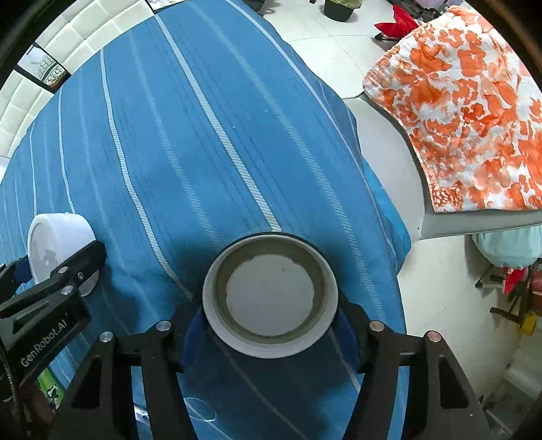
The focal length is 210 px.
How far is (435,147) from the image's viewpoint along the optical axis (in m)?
0.332

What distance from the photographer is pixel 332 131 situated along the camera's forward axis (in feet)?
0.389

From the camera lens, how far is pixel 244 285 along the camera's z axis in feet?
0.313

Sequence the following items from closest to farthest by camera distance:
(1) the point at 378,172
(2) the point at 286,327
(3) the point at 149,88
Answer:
(2) the point at 286,327 → (3) the point at 149,88 → (1) the point at 378,172

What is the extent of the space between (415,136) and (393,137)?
0.056 metres

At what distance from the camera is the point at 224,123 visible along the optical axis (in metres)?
0.116

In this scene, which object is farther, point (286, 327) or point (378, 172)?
point (378, 172)

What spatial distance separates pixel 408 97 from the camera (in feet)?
1.043

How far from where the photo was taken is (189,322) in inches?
3.03

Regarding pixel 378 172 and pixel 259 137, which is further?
pixel 378 172

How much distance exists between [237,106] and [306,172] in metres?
0.060

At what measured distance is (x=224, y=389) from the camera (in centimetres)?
11.8

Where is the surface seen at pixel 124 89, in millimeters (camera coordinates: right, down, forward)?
(-118, -109, 114)

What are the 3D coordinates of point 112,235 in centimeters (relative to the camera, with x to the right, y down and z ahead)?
(-11.2, 0.9, 11.6)

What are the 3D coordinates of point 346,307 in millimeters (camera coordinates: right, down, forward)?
(36, 41, 88)

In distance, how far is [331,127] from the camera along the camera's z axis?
11.9cm

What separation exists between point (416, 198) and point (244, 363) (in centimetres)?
49.7

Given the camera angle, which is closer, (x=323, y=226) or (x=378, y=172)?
(x=323, y=226)

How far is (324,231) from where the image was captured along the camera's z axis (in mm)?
118

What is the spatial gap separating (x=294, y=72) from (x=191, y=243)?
13.2 cm

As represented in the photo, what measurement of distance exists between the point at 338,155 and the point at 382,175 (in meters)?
0.375

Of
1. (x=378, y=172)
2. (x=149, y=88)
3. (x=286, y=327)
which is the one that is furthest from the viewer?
(x=378, y=172)

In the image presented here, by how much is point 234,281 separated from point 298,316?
35 millimetres
